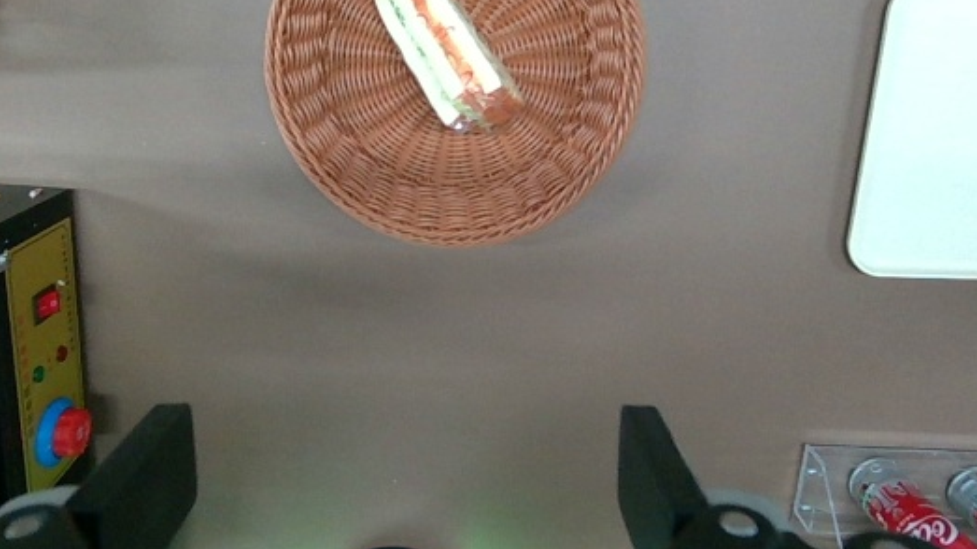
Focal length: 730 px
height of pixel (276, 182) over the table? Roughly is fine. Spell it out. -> zero centimetres
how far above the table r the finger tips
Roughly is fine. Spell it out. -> forty-eight centimetres
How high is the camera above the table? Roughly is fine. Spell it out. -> sixty-two centimetres
